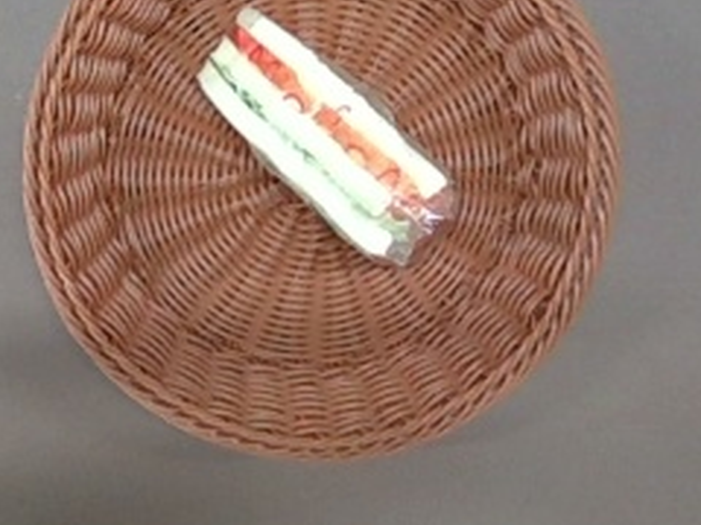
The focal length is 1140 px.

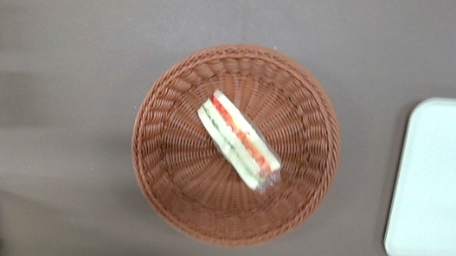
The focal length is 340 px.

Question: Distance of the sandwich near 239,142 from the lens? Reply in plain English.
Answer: Measured from the camera, the sandwich near 239,142 is 43.0 cm away.

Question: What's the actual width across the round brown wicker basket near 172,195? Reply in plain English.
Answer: To fit around the round brown wicker basket near 172,195, the fingers should spread 29.0 cm.

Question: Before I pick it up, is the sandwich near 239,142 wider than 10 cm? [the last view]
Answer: No

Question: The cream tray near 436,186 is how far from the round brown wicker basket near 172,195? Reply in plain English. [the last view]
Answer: The round brown wicker basket near 172,195 and the cream tray near 436,186 are 41.8 cm apart.

